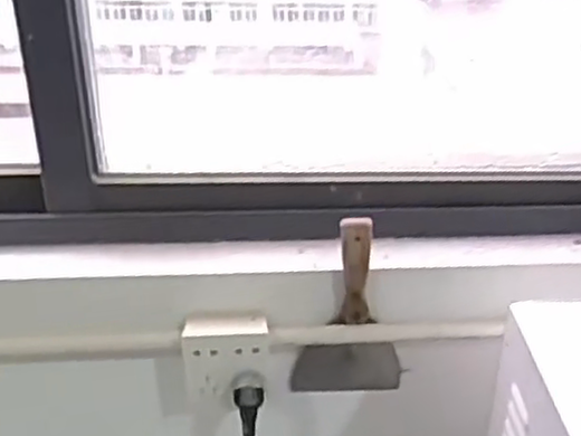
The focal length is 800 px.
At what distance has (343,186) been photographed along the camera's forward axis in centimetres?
88.8

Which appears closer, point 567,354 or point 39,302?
point 567,354

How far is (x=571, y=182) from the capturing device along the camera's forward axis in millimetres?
897

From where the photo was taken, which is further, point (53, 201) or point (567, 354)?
point (53, 201)

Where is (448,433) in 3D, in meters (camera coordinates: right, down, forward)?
(0.196, 0.267, 0.960)

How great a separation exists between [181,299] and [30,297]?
6.25 inches

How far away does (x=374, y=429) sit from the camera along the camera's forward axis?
1.01 metres

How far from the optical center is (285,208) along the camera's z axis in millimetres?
904

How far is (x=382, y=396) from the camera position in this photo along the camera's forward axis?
0.99 m

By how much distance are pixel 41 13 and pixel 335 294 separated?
0.39 meters

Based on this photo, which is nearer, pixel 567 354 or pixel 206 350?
pixel 567 354

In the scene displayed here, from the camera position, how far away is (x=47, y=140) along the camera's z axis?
0.84 meters

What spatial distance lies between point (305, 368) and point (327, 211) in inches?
6.96

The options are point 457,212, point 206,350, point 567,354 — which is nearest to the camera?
point 567,354

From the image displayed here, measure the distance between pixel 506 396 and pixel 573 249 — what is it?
9.30 inches

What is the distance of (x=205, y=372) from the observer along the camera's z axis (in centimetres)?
82.3

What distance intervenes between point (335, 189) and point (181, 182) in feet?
0.56

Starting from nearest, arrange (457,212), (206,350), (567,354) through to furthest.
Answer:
(567,354) < (206,350) < (457,212)

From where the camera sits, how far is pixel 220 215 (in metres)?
0.92

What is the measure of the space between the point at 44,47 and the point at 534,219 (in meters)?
0.55

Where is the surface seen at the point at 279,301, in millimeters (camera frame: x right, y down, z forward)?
(-11, 90, 856)

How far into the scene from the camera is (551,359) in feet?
2.10

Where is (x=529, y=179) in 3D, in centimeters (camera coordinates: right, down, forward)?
(26.9, -4.3, 89.9)
